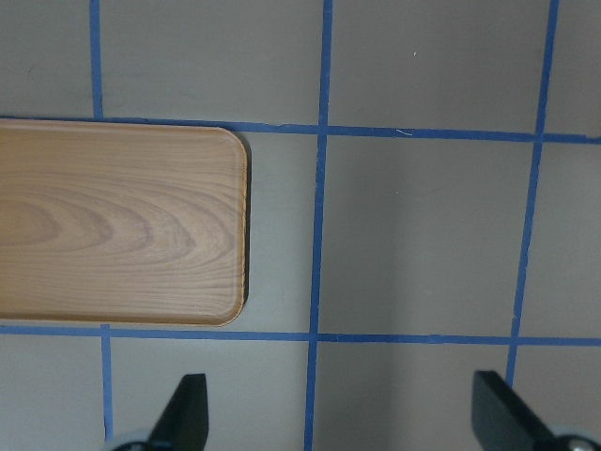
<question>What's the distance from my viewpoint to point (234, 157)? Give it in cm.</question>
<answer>48.2 centimetres</answer>
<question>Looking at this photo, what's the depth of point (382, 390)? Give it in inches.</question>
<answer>20.9 inches</answer>
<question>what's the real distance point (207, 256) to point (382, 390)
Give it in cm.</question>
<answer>26.6 centimetres</answer>
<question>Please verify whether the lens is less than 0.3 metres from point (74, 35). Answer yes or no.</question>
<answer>No</answer>
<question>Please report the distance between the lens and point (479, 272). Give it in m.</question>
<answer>0.512 metres</answer>
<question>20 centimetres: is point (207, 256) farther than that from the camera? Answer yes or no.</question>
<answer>Yes</answer>
